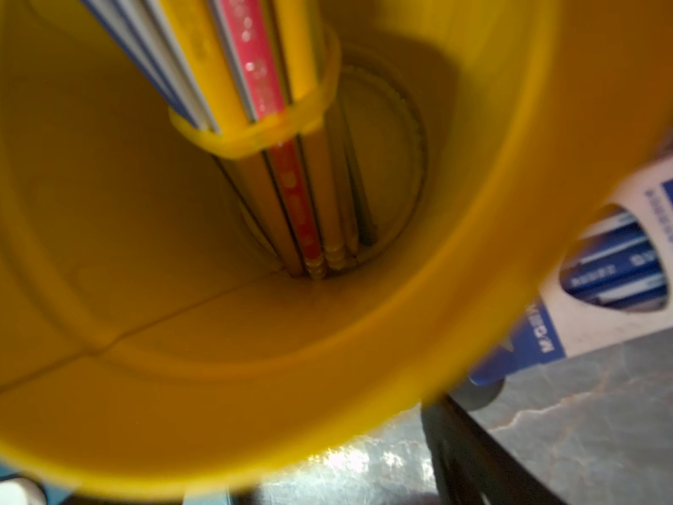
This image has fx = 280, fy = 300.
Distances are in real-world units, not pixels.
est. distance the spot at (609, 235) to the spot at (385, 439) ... 11.6 cm
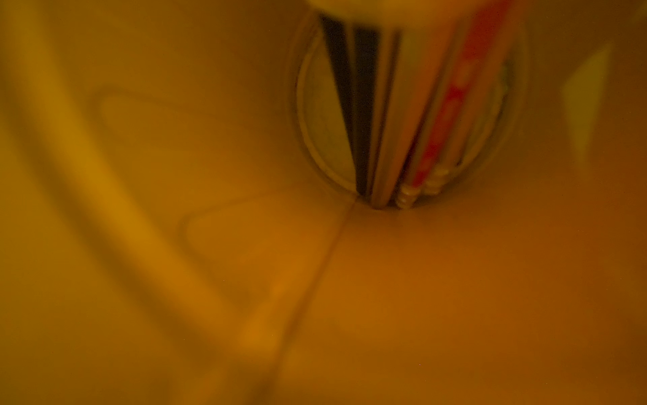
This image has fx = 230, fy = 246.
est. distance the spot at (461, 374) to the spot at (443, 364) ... 0.4 cm
